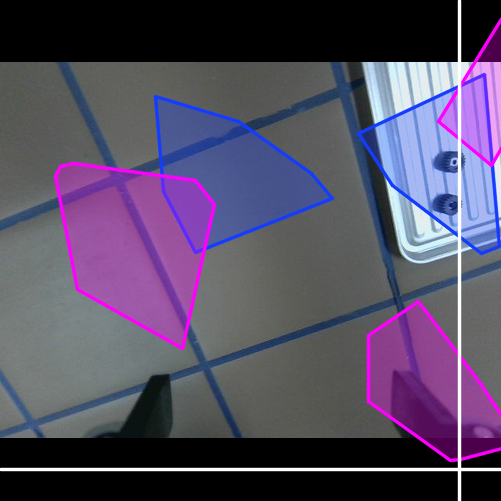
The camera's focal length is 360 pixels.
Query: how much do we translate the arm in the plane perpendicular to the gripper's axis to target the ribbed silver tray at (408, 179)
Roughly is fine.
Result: The move is 15 centimetres to the right and 11 centimetres up.
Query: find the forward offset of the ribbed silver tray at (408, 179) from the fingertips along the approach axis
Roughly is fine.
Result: 23 centimetres or so.
